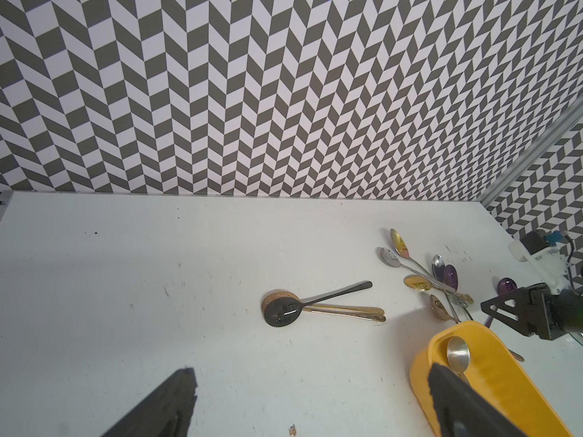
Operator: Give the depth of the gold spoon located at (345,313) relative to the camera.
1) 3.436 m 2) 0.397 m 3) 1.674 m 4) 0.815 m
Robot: 2
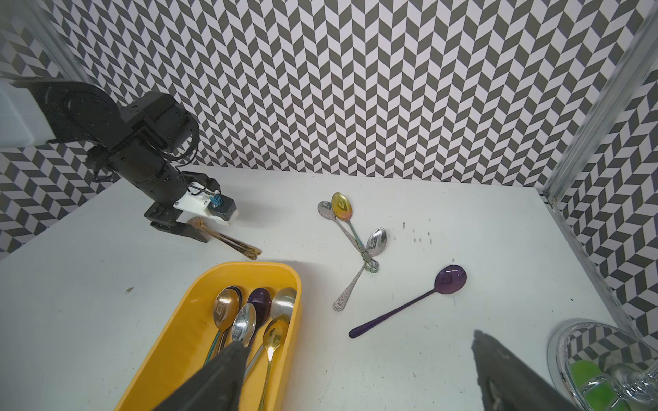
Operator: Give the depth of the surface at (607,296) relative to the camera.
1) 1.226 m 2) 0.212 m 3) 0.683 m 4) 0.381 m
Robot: 4
